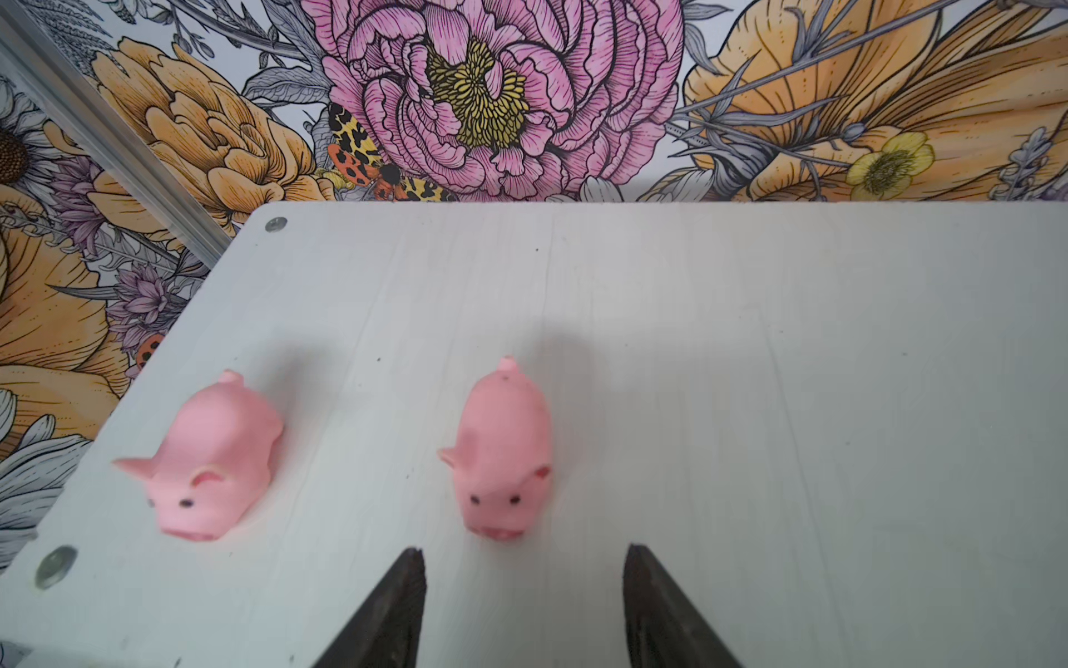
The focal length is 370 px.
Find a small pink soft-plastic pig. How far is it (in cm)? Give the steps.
Position in the image: (206, 476)
Edge pixels: (175, 418), (248, 507)
Size in the image = √((248 − 175)² + (507 − 418)²) = 115 px
Real size ≈ 3.6 cm
Distance = focal length × real size / size in the image = 370 × 3.6 / 115 = 11.6 cm
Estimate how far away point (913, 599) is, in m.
0.101
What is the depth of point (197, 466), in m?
0.111
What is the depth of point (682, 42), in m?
0.294
